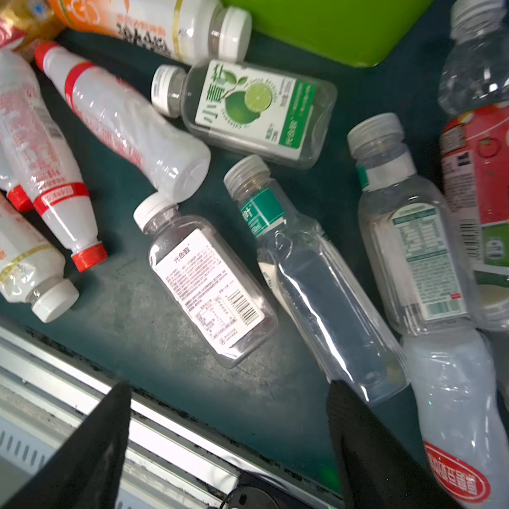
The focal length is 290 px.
Q: Along the tool's pointing axis, how far past the tip is the white printed label seen at (x=217, y=303)?
1: 90 millimetres
2: 135 millimetres
3: 304 millimetres
4: 202 millimetres
A: 2
Q: side-to-side offset of the white printed label seen at (x=217, y=303) from fingertips
A rough figure will do.
A: 3 millimetres to the left
